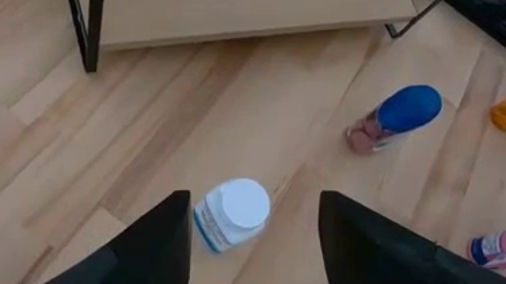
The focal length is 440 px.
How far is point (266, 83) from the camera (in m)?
0.49
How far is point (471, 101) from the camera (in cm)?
57.6
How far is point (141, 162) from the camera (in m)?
0.41
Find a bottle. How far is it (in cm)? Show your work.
Location: (410, 108)
Opposite edges: (349, 142), (437, 93)
Span in the image = √((437 - 349)² + (142 - 93)²) = 101 px
Physical span ≈ 10.2 cm
Depth = focal length × physical span / span in the image = 440 × 10.2 / 101 = 44.4 cm
